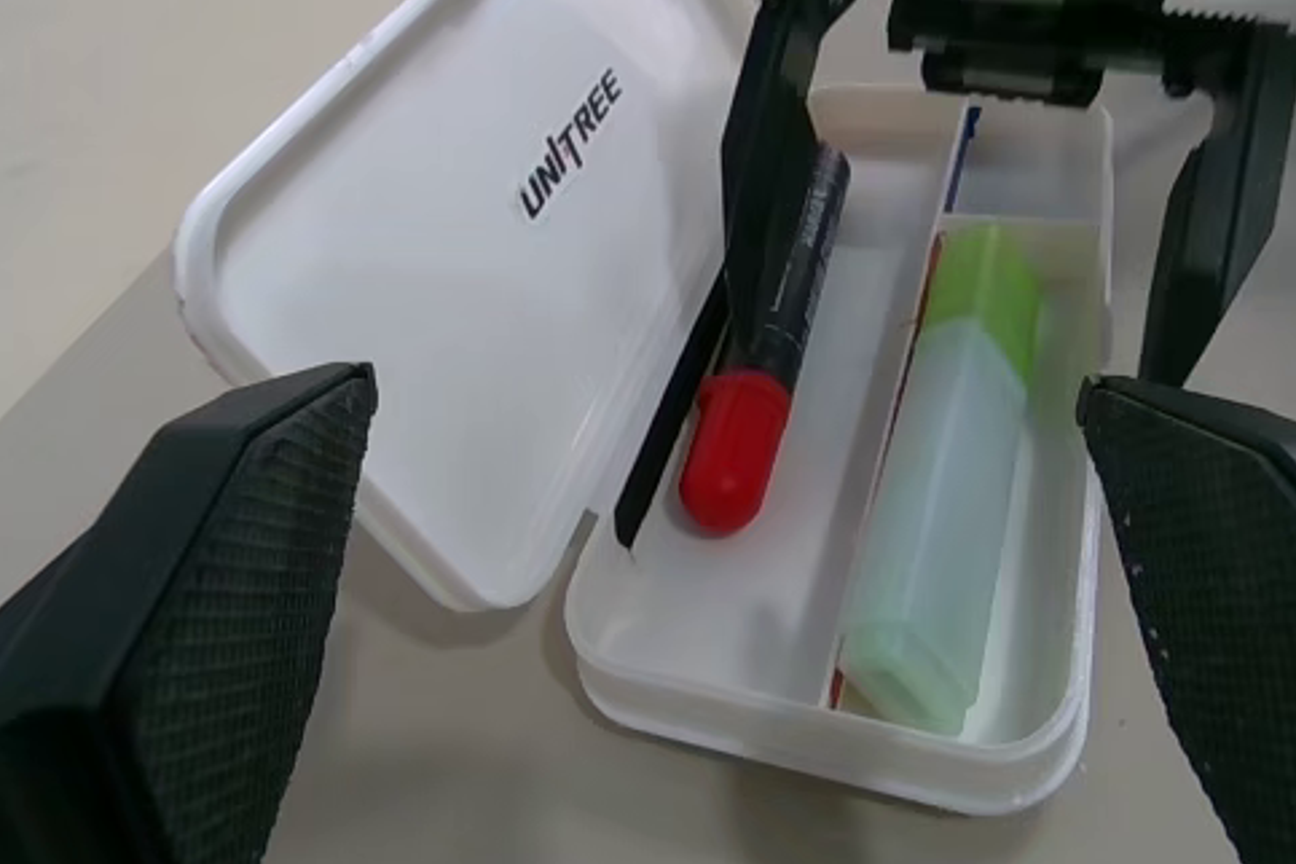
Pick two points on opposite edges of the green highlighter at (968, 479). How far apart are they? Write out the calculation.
True span ≈ 2.4 cm
Opposite edges: (885, 463), (1014, 488)
Span in pixels = √((1014 − 885)² + (488 − 463)²) = 131 px
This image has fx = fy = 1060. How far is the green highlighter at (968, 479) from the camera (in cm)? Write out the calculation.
Distance = focal length × true span / span in pixels = 1060 × 2.4 / 131 = 19.4 cm
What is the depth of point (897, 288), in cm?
25.0
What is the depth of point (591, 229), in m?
0.23
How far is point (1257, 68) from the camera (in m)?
0.18
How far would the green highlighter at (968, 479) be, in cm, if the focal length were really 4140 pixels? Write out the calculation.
Distance = focal length × true span / span in pixels = 4140 × 2.4 / 131 = 75.8 cm
